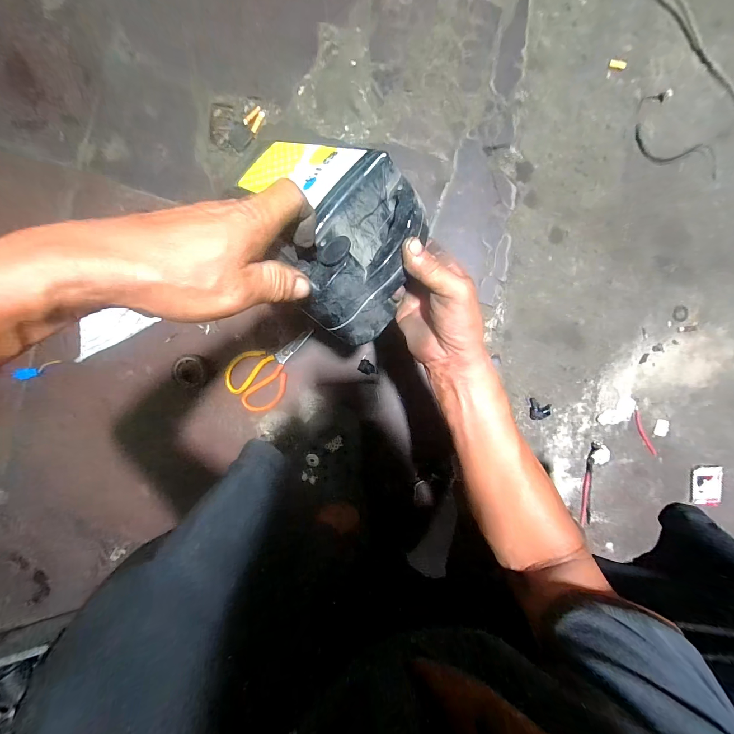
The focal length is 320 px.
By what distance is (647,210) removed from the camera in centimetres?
55.1

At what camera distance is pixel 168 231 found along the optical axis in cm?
15.5

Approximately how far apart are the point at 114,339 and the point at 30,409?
0.230 m

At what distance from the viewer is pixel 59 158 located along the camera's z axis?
0.536 m

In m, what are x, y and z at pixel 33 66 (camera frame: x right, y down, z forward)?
(-0.565, -0.510, 0.535)

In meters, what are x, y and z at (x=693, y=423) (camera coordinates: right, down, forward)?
(0.605, 0.104, 0.584)

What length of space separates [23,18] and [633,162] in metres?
1.053

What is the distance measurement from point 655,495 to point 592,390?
235 millimetres

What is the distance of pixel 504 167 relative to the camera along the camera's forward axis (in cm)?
52.3

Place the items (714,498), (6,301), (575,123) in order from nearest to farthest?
(6,301) < (575,123) < (714,498)

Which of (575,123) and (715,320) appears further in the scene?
(715,320)

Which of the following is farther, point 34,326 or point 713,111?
point 713,111

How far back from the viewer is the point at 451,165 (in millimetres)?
517

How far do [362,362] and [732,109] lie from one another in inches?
31.86

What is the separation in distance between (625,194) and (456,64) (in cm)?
36.2

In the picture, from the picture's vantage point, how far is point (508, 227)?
0.521 meters

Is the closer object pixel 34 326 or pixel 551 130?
pixel 34 326

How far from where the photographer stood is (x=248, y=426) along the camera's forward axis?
0.568 m

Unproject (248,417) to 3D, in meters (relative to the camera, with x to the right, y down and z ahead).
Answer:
(-0.212, 0.090, 0.565)

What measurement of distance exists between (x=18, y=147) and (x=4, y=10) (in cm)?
20.9

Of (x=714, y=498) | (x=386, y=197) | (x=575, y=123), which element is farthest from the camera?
(x=714, y=498)

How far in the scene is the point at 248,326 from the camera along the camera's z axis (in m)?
0.557

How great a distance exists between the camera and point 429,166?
1.699 feet
